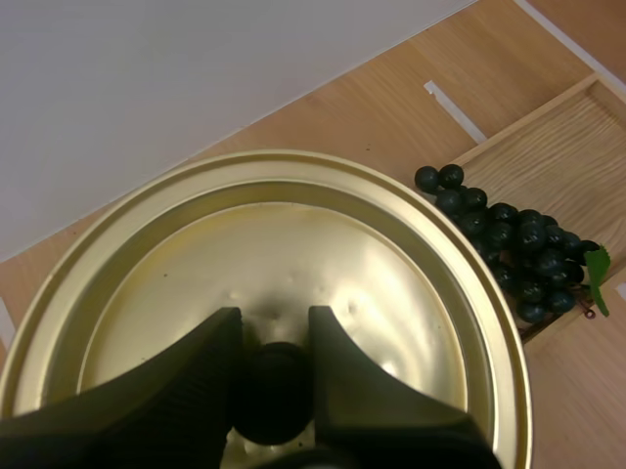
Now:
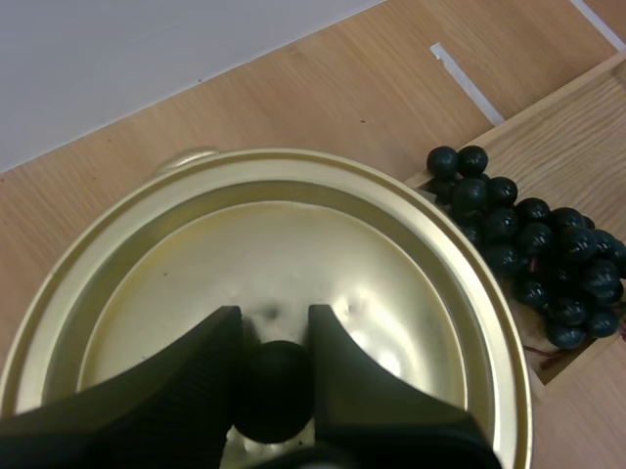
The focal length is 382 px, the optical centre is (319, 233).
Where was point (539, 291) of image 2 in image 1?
[506, 276]
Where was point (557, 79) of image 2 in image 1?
[537, 102]
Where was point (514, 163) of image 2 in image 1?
[495, 175]
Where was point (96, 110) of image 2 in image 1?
[169, 154]
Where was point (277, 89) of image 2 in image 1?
[300, 129]
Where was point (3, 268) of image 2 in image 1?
hidden
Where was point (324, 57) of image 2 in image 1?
[337, 100]
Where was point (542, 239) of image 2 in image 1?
[504, 235]
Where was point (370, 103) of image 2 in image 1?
[374, 134]
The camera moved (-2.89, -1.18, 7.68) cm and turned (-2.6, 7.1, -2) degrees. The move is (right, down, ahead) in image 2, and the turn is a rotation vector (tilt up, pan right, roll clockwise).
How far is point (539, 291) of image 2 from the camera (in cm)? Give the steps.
In image 1: (506, 276)
Lens distortion: small
Without the rotation = (506, 276) rotated by (2.6, -7.1, 2) degrees = (449, 262)
Disparity in x = 449 − 539 = -90 px
Pixels from centre = 449 − 319 = 130 px
Depth = (focal length × move right − pixels from centre × move ahead) ÷ disparity = (382 × (-2.89) − 130 × 7.68) ÷ (-90) = (-1103.98 − 998.4) ÷ (-90) = -2102.38 ÷ (-90) = 23.4 cm
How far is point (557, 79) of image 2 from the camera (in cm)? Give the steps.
In image 1: (537, 102)
Lens distortion: small
Without the rotation = (537, 102) rotated by (2.6, -7.1, 2) degrees = (485, 98)
Disparity in x = 485 − 557 = -72 px
Pixels from centre = 485 − 319 = 166 px
Depth = (focal length × move right − pixels from centre × move ahead) ÷ disparity = (382 × (-2.89) − 166 × 7.68) ÷ (-72) = (-1103.98 − 1274.88) ÷ (-72) = -2378.86 ÷ (-72) = 33.0 cm
